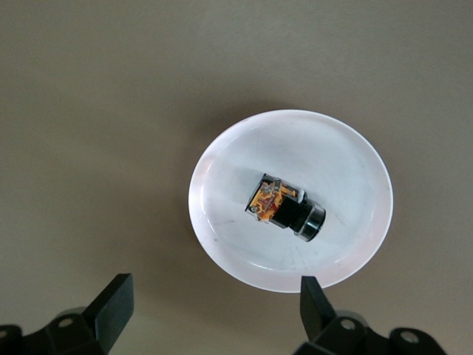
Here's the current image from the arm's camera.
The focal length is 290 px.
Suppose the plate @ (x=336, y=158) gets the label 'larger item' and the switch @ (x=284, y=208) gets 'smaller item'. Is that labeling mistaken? no
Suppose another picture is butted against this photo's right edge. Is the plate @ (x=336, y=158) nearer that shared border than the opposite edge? yes
